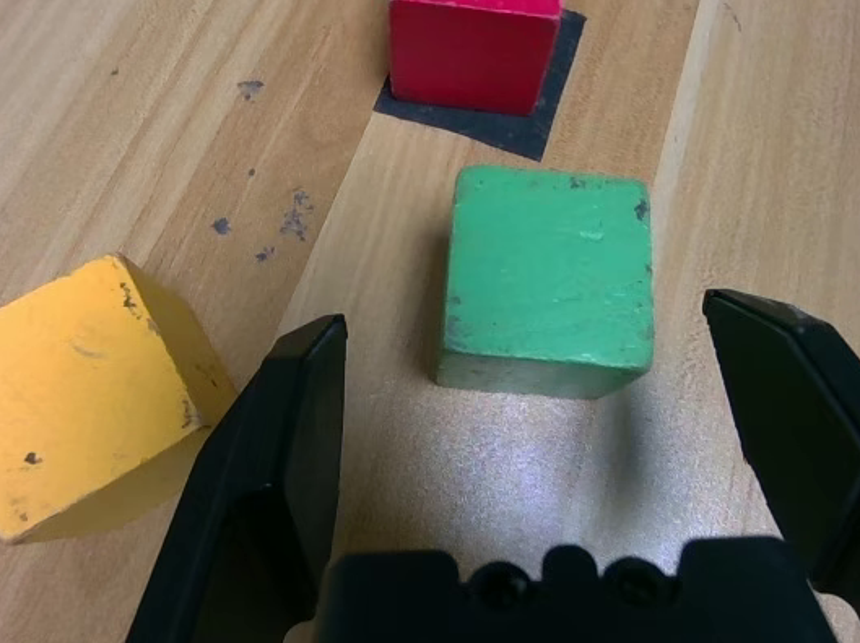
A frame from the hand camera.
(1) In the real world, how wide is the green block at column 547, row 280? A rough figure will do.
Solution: ~4 cm
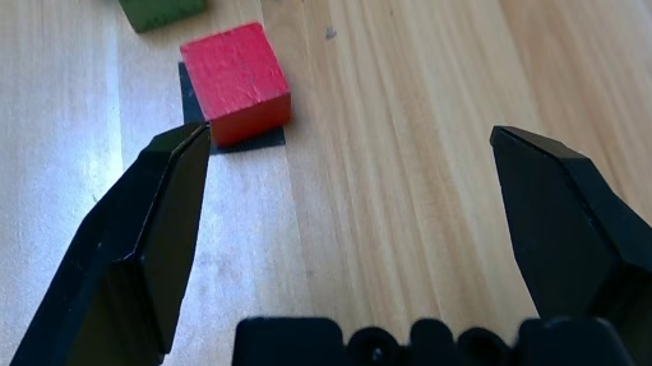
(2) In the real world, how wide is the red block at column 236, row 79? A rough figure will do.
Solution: ~4 cm
